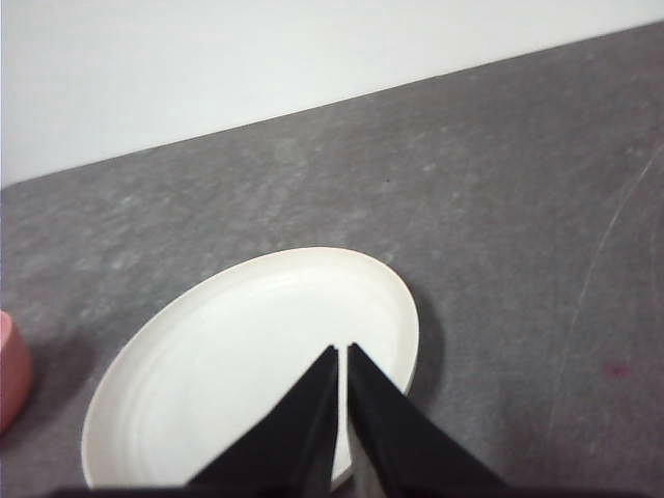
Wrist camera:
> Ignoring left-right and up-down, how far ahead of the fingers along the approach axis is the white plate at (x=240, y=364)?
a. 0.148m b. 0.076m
a. 0.148m
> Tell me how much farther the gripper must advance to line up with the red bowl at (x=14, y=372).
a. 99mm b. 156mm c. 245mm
b. 156mm
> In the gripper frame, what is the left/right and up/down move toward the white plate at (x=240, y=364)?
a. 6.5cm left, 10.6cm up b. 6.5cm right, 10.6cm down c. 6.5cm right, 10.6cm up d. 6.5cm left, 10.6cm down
d. 6.5cm left, 10.6cm down
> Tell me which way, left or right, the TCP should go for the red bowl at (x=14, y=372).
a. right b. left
b. left
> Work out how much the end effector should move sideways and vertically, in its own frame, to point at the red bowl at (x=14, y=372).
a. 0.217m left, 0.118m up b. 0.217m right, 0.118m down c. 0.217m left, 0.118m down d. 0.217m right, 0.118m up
c. 0.217m left, 0.118m down
